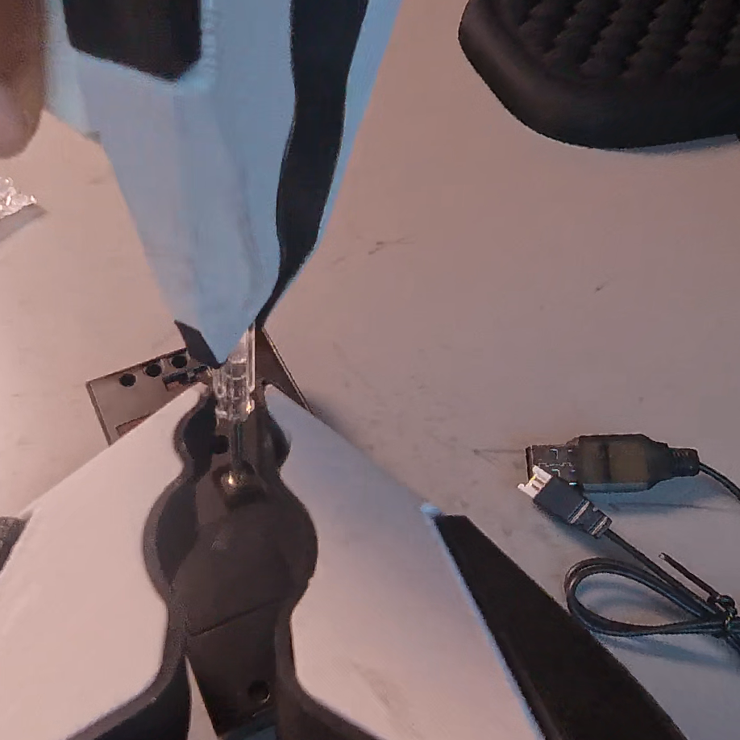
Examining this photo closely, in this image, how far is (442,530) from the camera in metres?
0.096

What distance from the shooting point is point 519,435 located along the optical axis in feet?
0.709

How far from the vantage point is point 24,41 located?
0.233ft

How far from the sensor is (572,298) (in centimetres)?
25.6

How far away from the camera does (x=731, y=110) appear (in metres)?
0.320

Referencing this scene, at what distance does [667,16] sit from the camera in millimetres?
343

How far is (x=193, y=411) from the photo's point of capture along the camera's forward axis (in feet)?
0.387

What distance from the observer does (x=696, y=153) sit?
31.6 centimetres

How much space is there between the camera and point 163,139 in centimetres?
7.2
